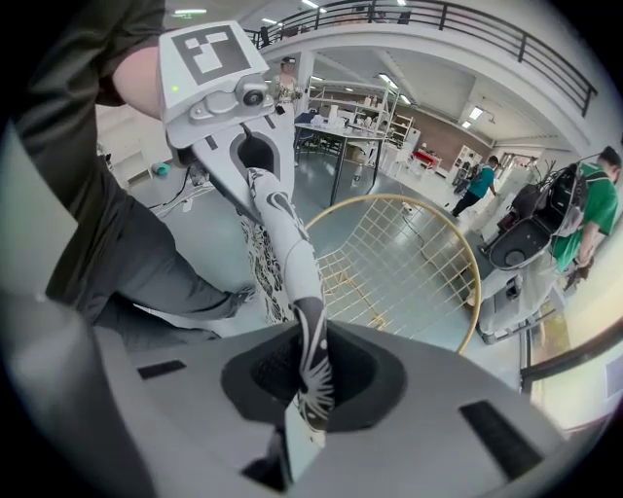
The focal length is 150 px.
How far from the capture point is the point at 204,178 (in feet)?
5.300

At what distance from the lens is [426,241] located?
141.3 cm

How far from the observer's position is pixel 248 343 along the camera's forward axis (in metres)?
0.075

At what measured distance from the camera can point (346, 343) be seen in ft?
0.249
